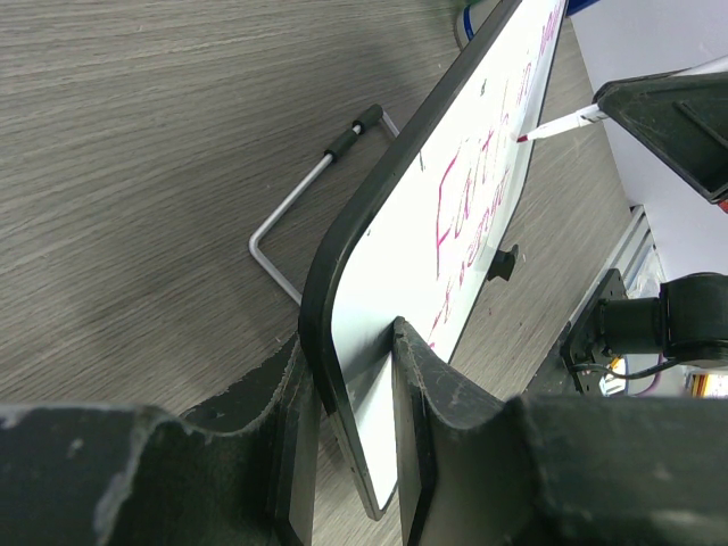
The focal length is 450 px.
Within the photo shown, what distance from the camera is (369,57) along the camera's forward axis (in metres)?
0.32

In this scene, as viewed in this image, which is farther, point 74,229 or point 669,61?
point 669,61

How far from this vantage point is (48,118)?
0.18 metres

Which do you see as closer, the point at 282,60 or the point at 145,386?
the point at 145,386

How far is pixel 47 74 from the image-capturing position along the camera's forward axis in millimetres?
185

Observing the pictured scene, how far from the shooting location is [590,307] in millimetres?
510

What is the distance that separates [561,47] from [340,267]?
634mm

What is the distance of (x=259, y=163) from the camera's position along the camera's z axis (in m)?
0.25

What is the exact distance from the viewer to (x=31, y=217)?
0.17 m

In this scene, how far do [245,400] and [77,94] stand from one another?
182 mm

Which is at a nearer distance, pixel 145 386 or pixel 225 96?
pixel 145 386

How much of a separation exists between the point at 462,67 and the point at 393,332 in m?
0.08

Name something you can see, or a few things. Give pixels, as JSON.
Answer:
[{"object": "board", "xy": [489, 171]}]

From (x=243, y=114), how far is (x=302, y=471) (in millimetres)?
208

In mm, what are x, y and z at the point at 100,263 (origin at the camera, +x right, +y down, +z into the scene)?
(-112, -5, 188)

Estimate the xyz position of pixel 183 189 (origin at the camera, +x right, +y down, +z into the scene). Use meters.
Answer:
(-0.088, -0.042, 0.217)

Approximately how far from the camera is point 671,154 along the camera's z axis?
24.2 cm

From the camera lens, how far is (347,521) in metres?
0.25
